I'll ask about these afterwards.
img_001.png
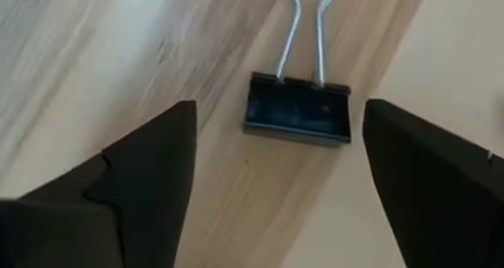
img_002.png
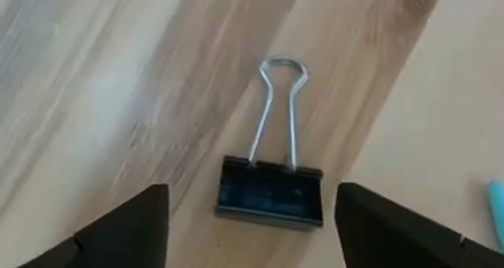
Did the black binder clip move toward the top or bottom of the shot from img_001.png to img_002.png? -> bottom
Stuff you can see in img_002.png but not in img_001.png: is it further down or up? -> up
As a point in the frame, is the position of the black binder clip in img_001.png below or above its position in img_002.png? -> above
